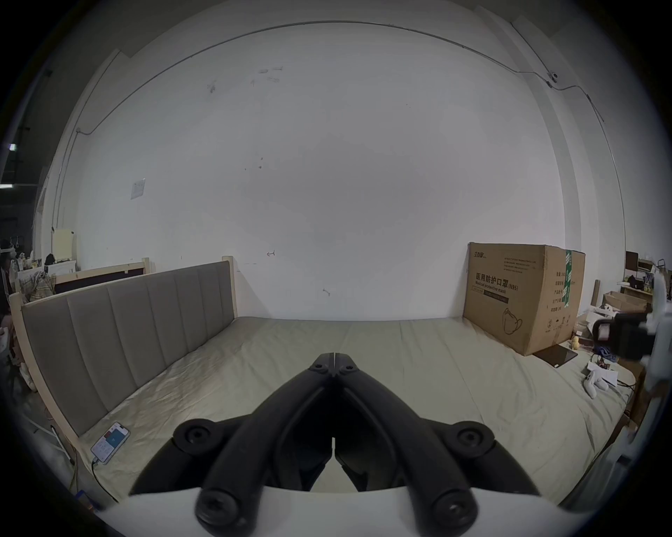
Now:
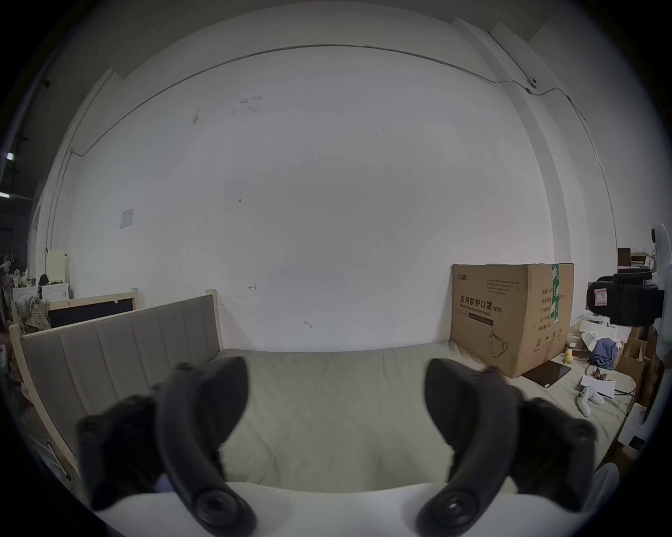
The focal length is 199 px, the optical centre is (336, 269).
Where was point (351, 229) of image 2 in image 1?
[373, 199]
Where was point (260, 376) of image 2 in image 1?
[279, 342]
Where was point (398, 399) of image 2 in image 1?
[419, 366]
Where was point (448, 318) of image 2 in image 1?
[463, 295]
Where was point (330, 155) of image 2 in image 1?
[354, 126]
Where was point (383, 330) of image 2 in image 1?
[400, 302]
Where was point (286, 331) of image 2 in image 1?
[304, 299]
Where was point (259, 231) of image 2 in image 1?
[280, 197]
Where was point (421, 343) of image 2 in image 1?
[436, 318]
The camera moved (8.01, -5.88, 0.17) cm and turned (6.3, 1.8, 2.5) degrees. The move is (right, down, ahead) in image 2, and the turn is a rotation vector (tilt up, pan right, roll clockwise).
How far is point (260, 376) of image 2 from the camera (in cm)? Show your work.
In image 1: (279, 342)
Lens distortion: too large to triangulate
Depth by eye ≈ 78.9 cm
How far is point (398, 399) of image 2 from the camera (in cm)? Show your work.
In image 1: (419, 366)
Lens distortion: too large to triangulate
Depth by eye ≈ 60.9 cm
